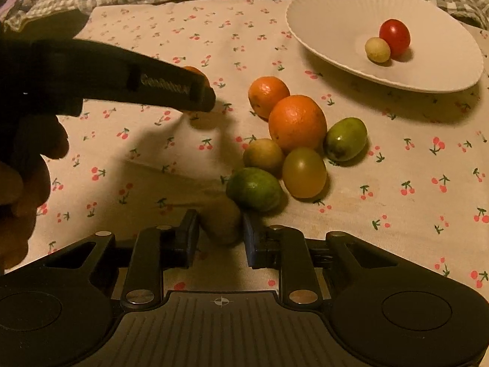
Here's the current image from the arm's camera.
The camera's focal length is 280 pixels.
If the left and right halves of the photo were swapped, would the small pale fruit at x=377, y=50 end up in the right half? No.
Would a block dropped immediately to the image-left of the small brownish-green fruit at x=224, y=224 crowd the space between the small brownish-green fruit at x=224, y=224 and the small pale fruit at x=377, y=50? No.
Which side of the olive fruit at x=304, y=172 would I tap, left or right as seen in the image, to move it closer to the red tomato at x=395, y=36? Left.
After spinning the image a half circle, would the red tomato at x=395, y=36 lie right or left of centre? Left.
